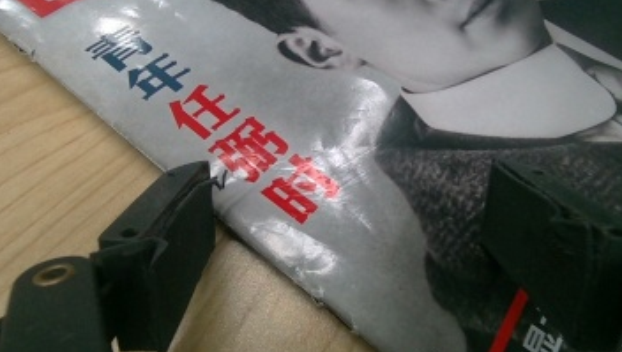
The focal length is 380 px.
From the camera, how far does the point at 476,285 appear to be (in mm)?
96

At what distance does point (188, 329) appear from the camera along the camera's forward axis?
9.4 cm

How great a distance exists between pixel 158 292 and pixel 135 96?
7.6 centimetres

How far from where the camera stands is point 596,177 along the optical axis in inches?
4.04

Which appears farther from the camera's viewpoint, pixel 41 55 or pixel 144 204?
pixel 41 55

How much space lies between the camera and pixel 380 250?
10.0 centimetres

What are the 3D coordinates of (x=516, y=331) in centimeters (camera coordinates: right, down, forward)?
(4.7, 3.5, 8.9)

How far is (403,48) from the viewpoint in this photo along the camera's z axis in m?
0.13

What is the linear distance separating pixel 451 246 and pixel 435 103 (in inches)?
1.85

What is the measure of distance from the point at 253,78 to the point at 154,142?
0.121ft

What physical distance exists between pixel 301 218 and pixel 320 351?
0.03 meters

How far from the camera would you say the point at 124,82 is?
0.392ft

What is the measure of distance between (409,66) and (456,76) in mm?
16

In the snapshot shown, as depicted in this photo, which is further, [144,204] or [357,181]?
[357,181]

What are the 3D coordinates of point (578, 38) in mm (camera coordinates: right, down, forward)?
(97, -50, 137)

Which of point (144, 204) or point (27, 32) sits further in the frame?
point (27, 32)

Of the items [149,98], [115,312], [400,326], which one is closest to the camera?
[115,312]

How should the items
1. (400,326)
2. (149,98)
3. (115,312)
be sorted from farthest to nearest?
(149,98) → (400,326) → (115,312)

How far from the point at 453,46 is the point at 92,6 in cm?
13.0

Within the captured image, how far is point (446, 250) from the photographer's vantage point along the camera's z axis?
10.0 cm

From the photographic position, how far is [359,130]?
0.383 ft

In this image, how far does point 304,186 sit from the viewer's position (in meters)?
0.11

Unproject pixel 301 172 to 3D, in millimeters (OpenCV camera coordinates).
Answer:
(-3, -1, 109)
